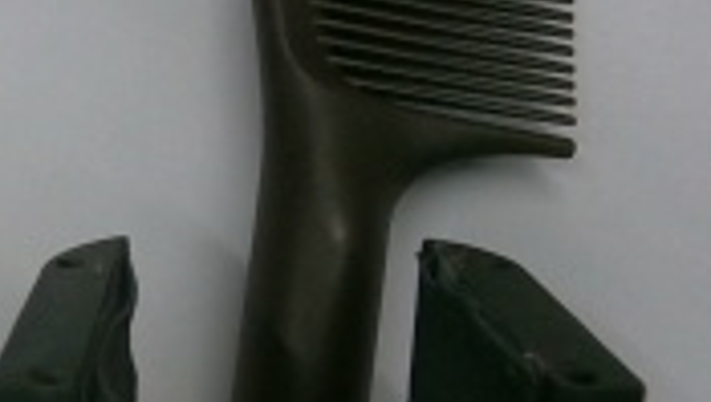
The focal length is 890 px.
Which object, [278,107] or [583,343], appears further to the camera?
[278,107]

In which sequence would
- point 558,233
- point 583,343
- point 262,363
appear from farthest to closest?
point 558,233
point 262,363
point 583,343

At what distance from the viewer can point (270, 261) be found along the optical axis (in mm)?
118

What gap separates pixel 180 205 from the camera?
0.127m

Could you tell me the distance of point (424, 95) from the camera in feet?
0.415

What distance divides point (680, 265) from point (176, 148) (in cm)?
7.7

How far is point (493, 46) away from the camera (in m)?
0.133

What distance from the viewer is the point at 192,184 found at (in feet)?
0.421

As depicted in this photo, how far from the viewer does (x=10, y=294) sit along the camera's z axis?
0.121m

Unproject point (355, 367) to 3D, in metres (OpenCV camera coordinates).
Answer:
(0.000, 0.022, 0.115)

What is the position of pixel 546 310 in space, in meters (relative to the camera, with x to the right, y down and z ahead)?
(0.017, 0.010, 0.087)

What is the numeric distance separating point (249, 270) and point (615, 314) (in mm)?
56

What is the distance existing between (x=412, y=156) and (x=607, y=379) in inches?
2.18

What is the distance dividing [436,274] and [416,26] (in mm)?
43

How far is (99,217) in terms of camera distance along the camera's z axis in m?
0.125

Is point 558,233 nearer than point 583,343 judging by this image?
No

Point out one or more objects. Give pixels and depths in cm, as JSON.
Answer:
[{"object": "dark comb", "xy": [318, 322], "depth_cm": 11.5}]

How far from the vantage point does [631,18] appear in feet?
0.476
